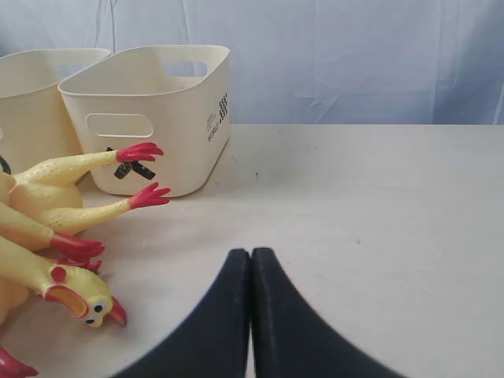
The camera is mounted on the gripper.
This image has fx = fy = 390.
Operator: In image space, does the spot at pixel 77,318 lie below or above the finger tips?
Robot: below
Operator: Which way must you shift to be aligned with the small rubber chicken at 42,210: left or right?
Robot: left
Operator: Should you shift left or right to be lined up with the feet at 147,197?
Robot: left
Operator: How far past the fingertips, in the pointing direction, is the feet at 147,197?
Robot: 27 cm
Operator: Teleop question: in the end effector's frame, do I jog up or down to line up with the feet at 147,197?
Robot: down
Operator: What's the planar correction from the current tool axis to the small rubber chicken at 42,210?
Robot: 21 cm left, 10 cm down
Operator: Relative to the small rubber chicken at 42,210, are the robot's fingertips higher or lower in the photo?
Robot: lower
